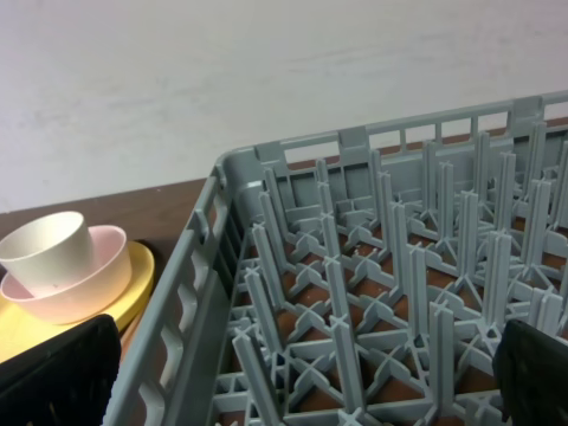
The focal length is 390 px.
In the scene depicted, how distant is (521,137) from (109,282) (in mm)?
441

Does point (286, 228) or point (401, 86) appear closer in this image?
point (286, 228)

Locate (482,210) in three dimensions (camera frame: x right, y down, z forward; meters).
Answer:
(0.199, -0.003, 0.374)

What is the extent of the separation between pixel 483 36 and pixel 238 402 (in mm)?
534

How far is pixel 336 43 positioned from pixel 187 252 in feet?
1.232

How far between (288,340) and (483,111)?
1.010ft

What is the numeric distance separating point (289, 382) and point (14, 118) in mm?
586

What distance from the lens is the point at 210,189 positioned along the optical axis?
360 millimetres

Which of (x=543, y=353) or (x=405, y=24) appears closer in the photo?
(x=543, y=353)

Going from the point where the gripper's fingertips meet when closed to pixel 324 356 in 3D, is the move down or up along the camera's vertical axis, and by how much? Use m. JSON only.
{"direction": "down", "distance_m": 0.070}

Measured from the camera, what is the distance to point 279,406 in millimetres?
244

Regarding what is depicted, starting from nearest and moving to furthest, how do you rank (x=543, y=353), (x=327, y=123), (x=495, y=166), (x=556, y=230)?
(x=543, y=353)
(x=556, y=230)
(x=495, y=166)
(x=327, y=123)

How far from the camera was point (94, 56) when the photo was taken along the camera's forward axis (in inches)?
21.39

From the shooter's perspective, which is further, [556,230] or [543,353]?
[556,230]

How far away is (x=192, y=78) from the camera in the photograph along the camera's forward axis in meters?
0.551

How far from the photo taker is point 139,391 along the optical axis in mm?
194

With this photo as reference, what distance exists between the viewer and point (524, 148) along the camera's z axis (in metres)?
0.394

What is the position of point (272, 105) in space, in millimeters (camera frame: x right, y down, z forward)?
(-16, -157, 565)

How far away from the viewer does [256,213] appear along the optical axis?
455 millimetres

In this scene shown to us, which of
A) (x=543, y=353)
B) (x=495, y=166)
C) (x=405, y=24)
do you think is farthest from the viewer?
(x=405, y=24)

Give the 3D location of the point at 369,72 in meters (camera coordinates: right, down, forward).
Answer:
(0.121, -0.197, 0.533)

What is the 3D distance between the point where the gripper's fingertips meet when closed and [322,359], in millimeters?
195

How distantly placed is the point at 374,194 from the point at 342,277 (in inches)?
7.13

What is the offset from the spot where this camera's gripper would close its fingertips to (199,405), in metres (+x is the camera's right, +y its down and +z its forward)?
(-0.059, 0.089, 0.153)

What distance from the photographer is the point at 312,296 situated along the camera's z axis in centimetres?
33.9

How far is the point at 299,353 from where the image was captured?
0.287 meters

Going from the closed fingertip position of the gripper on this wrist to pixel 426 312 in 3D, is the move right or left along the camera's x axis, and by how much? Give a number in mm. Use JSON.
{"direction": "right", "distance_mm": 95}
